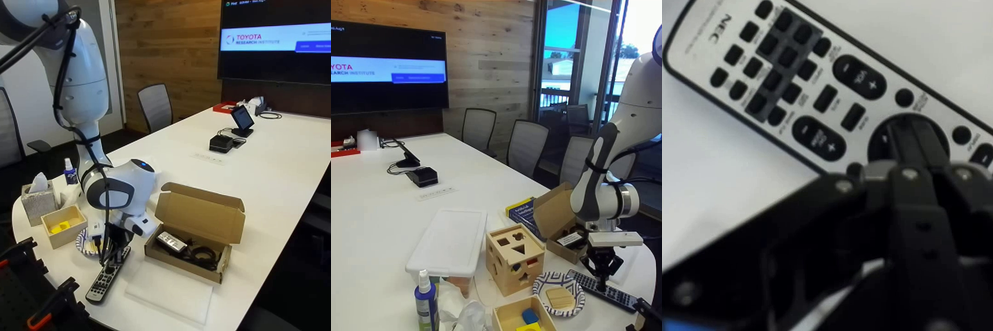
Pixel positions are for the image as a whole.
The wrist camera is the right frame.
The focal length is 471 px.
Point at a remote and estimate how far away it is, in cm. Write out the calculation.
Location: (811, 90)
Edges: (814, 168), (885, 60)
Apparent span = sqrt((885 - 814)**2 + (168 - 60)**2) = 129 px
Physical span ~ 5.2 cm
Distance = focal length * physical span / apparent span = 471 * 5.2 / 129 = 19.0 cm
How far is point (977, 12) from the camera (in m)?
0.196
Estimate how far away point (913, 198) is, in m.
0.116
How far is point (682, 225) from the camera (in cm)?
19.7
